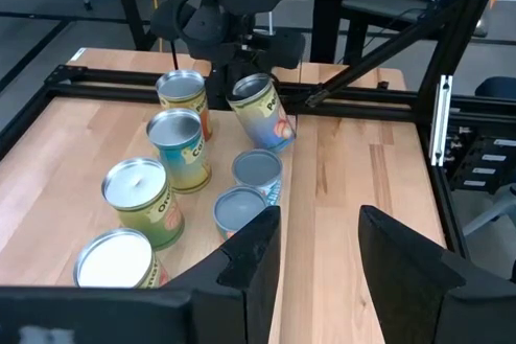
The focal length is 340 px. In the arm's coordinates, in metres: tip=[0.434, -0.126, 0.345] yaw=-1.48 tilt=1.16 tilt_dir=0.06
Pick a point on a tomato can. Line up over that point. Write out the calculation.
Tomato can: pixel (118, 264)
Going straight down, the gripper lands: below the picture
Offset right in the picture ≈ -0.148 m
Offset up in the picture ≈ 0.087 m
Picture right, in the arm's axes = (cos(yaw), sin(yaw)) = (cos(-1.48), sin(-1.48)) = (0.091, -0.996)
Picture up, in the arm's axes = (-sin(yaw), cos(yaw)) = (0.996, 0.091)
Move = offset right × picture right + offset up × picture up = -0.148 × (0.091, -0.996) + 0.087 × (0.996, 0.091) = (0.073, 0.155) m
Goal = tip + move = (0.434, -0.126) + (0.073, 0.155) = (0.507, 0.029) m
Length of the move = √(0.073² + 0.155²) = 0.171 m
Lined up to begin with (within 0.02 m)? 0.171 ≥ 0.02, so no
